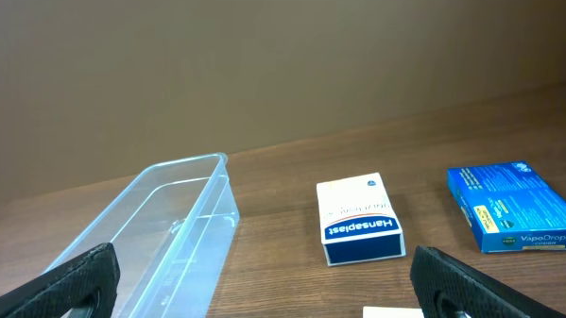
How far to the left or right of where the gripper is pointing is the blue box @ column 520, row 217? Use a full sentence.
Lining my fingers up with the blue box @ column 520, row 217 takes a sideways move of 225 mm to the right.
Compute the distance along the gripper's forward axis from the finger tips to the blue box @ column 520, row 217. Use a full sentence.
Depth-wise, along the approach, the blue box @ column 520, row 217 lies in front of the fingers by 155 mm.
